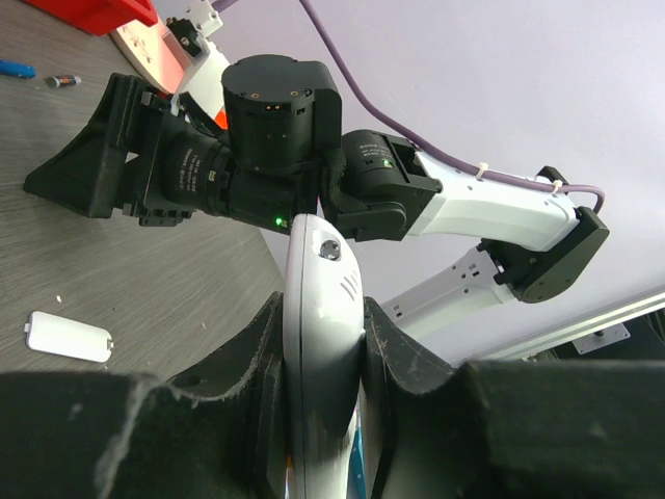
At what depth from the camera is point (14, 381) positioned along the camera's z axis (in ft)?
0.109

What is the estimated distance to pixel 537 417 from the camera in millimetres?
32

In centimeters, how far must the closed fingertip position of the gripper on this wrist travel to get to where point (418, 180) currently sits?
18.0

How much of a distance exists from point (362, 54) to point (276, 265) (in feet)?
1.424

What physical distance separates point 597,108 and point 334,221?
0.719m

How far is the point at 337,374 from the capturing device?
9.3cm

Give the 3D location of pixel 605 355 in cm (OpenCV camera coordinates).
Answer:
(63.0, 23.9, 93.6)

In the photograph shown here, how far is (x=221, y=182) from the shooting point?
11.35 inches

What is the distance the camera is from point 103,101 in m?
0.274

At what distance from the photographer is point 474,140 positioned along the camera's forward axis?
2.555ft

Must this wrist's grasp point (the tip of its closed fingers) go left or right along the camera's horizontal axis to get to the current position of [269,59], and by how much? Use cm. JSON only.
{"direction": "left", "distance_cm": 3.5}

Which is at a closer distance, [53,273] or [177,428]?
[177,428]

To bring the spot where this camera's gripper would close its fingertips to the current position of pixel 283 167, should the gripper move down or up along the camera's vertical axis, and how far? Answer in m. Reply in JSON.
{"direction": "up", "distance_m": 0.072}

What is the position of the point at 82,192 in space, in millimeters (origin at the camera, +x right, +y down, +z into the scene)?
(-181, -42, 292)

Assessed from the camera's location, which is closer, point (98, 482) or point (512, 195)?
point (98, 482)

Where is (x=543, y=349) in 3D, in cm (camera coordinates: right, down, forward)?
(46.4, 21.6, 89.4)

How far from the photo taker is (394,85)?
765mm

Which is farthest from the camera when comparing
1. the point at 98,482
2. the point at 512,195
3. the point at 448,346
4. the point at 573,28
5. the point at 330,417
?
the point at 448,346

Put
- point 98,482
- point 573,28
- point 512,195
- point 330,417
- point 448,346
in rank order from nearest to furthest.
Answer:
point 98,482, point 330,417, point 512,195, point 573,28, point 448,346

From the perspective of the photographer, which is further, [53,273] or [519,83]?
[519,83]

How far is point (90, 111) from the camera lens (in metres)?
0.426

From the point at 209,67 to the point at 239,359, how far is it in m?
0.283

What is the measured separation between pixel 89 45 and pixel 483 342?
2.798ft

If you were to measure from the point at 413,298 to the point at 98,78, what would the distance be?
450mm

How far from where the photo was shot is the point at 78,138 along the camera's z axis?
28.4cm

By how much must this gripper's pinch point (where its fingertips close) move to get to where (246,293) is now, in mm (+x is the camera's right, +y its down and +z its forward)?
(-128, 45, 467)

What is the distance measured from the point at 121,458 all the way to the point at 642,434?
41mm
